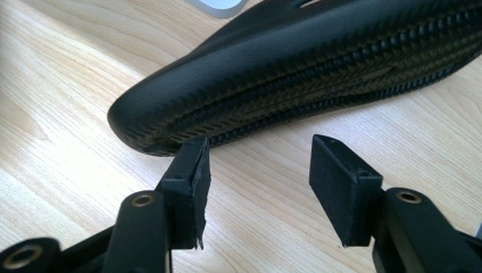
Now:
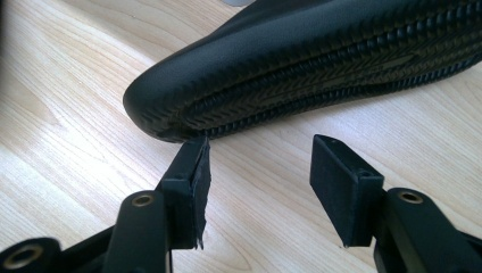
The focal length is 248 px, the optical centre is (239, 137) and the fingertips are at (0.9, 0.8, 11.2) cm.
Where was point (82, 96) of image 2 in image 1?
[71, 111]
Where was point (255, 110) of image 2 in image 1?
[239, 124]
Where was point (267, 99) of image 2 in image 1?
[250, 113]
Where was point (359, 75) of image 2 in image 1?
[340, 87]
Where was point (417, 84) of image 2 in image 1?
[400, 92]
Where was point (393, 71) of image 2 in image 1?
[374, 81]
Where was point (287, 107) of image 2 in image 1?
[271, 119]
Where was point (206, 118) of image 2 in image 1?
[190, 133]
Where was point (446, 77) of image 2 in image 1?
[428, 85]
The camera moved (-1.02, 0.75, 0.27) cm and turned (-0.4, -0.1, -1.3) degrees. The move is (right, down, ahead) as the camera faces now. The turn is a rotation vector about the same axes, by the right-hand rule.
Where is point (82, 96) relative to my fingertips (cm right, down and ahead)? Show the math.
Match in image 1: (71, 111)
Lens distortion: small
With the camera's turn undone = (71, 111) rotated by (0.4, 0.1, 1.3) degrees = (72, 105)
Shift in x = 72 - 82 = -10 px
Pixels from centre = 72 - 239 = -167 px
Depth = (focal length * move right - pixels from centre * move ahead) / shift = (248 * (-1.02) - (-167) * 0.27) / (-10) = (-252.96 - (-45.09)) / (-10) = -207.87 / (-10) = 20.8 cm
Right of the camera = (x - centre x) * depth / focal length = (82 - 239) * 20.8 / 248 = -13.2 cm
Down from the camera = (y - centre y) * depth / focal length = (96 - 137) * 20.8 / 248 = -3.4 cm
Offset = (right, down, depth) - fingertips = (-13.2, -3.4, 20.8) - (0.9, 0.8, 11.2) = (-14.1, -4.2, 9.6) cm
Would closing now pinch that exact spot? no
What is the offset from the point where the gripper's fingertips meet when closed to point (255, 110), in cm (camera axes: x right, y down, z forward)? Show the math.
Match in image 1: (239, 124)
Lens distortion: small
With the camera's turn undone = (239, 124) rotated by (0.4, 0.1, 1.3) degrees = (240, 122)
Shift in x = 240 - 255 = -15 px
Pixels from centre = 240 - 239 = 1 px
Depth = (focal length * move right - pixels from centre * move ahead) / shift = (248 * (-1.02) - 1 * 0.27) / (-15) = (-252.96 - 0.27) / (-15) = -253.23 / (-15) = 16.9 cm
Right of the camera = (x - centre x) * depth / focal length = (255 - 239) * 16.9 / 248 = 1.1 cm
Down from the camera = (y - centre y) * depth / focal length = (110 - 137) * 16.9 / 248 = -1.8 cm
Offset = (right, down, depth) - fingertips = (1.1, -1.8, 16.9) - (0.9, 0.8, 11.2) = (0.2, -2.6, 5.7) cm
Would closing now pinch that exact spot? no
